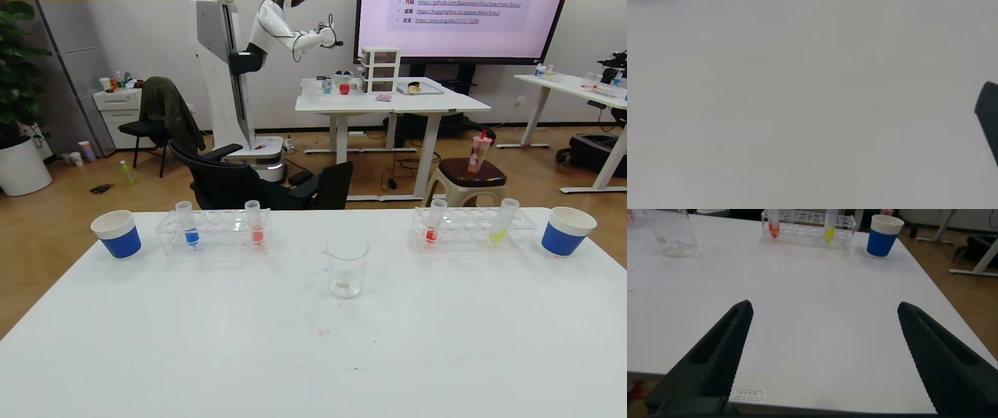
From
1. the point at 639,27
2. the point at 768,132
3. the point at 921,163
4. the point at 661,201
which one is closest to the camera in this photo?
the point at 661,201

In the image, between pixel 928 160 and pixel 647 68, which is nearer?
pixel 928 160

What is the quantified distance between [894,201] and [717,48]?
204 millimetres

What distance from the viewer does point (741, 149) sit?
0.301 meters

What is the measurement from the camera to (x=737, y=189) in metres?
0.276

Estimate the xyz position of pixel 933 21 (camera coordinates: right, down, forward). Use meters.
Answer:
(0.103, -0.071, 0.408)

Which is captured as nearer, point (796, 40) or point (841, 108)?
point (841, 108)

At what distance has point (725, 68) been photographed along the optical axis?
367 millimetres

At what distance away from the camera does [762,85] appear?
1.150ft

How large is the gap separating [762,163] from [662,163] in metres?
0.067

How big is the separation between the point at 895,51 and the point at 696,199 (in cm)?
20.1

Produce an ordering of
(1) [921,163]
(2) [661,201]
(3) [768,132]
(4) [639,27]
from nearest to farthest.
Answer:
(2) [661,201], (1) [921,163], (3) [768,132], (4) [639,27]

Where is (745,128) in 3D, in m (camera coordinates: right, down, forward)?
(-0.047, 0.017, 0.315)

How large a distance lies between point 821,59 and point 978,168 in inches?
5.79

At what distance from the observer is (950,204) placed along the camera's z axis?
268 mm

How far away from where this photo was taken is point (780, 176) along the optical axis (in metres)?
0.284

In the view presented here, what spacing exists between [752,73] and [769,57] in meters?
0.025

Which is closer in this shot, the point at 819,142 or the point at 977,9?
the point at 819,142

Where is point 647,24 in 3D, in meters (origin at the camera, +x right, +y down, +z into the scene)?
(-0.158, -0.077, 0.420)

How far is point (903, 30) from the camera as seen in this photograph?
0.400 metres

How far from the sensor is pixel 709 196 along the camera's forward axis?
272 millimetres

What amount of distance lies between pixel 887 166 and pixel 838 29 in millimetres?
158

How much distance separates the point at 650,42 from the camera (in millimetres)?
396
